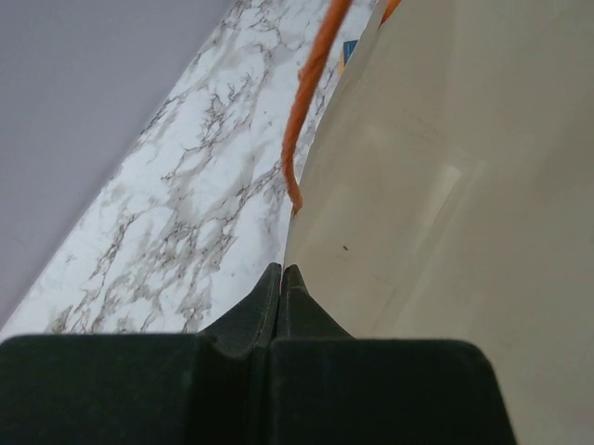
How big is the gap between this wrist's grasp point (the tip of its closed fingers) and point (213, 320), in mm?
308

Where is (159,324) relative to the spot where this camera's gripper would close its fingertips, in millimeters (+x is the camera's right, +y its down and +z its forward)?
(-165, 100, 292)

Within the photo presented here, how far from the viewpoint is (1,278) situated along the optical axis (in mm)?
470

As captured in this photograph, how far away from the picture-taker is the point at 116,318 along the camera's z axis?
1.499 feet

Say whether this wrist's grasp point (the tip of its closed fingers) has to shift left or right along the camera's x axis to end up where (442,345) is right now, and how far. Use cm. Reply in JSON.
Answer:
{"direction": "right", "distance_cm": 2.0}

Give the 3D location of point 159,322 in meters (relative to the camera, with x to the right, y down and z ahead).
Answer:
(-0.172, 0.117, 0.442)

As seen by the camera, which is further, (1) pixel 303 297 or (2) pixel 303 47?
(2) pixel 303 47

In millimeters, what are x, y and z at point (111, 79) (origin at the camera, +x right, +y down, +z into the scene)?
(-250, -197, 479)

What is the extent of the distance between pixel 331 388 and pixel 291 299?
0.07 metres

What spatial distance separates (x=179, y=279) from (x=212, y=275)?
0.146 ft

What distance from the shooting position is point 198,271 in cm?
45.2

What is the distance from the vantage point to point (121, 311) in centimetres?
45.8

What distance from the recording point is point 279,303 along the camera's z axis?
0.10 meters

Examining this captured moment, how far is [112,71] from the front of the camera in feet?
1.56

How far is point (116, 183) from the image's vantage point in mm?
526

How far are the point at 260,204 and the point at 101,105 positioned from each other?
0.840 ft

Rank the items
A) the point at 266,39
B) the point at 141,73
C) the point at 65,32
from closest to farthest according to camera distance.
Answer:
1. the point at 65,32
2. the point at 141,73
3. the point at 266,39

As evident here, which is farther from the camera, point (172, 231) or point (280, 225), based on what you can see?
point (172, 231)

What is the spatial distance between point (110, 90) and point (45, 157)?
12.1cm

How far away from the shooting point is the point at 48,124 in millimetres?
437

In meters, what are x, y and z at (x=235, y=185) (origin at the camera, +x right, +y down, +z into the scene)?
(-0.084, -0.054, 0.479)

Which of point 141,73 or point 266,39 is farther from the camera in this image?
point 266,39

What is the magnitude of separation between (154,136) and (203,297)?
0.26 meters

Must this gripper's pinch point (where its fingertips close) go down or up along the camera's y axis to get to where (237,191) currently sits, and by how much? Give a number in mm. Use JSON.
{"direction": "up", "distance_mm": 65}

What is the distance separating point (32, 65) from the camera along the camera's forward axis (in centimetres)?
39.5

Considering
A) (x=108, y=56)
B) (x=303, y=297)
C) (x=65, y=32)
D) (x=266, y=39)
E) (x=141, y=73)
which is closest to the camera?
(x=303, y=297)

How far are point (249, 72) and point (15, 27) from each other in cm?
27.4
